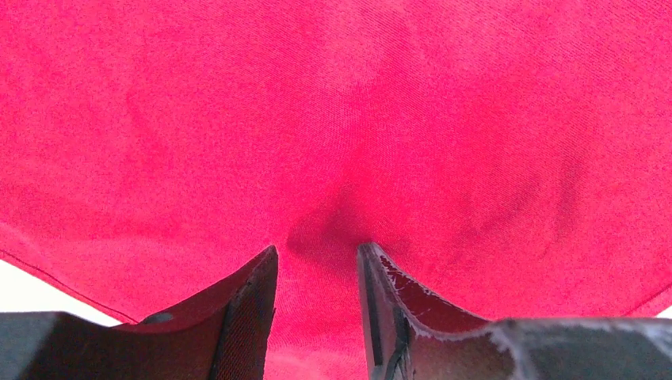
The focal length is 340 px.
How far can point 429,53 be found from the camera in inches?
4.45

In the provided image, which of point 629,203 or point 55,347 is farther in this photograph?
point 629,203

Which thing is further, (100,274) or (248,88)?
(100,274)

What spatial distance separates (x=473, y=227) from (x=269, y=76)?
9.9 centimetres

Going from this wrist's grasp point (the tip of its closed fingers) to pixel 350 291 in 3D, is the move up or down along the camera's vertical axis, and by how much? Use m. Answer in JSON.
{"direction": "down", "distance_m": 0.022}

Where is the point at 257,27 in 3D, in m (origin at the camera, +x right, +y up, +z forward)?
(-0.029, 0.057, 0.116)

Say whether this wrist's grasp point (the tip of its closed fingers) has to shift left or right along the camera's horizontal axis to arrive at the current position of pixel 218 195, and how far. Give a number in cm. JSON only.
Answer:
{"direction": "left", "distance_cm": 4.6}

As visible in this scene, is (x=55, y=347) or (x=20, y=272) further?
(x=20, y=272)

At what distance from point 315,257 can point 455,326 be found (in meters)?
0.093

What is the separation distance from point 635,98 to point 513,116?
36 mm

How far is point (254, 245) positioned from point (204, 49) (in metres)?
0.084

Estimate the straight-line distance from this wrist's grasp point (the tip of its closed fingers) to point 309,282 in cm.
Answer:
2.3

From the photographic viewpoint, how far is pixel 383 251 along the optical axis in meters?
0.141

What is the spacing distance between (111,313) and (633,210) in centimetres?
25.8

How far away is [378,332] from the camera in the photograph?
0.102 m

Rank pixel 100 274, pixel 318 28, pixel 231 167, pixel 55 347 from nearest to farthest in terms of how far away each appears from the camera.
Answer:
1. pixel 55 347
2. pixel 318 28
3. pixel 231 167
4. pixel 100 274

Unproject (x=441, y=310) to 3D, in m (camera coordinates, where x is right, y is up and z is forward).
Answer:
(0.024, -0.028, 0.082)

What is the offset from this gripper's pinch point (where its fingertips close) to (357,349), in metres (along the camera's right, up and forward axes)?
(0.016, -0.057, 0.029)

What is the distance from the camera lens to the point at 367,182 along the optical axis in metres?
0.135

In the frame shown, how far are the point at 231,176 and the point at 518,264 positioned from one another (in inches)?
4.98

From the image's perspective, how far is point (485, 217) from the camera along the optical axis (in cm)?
13.5

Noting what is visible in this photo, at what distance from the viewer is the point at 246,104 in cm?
13.0

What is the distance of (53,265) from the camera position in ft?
0.599

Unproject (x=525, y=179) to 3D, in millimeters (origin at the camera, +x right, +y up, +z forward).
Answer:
(69, 5, 127)

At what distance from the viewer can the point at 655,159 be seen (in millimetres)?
115

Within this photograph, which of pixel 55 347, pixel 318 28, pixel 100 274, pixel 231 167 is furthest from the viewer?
pixel 100 274

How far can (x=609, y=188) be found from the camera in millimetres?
121
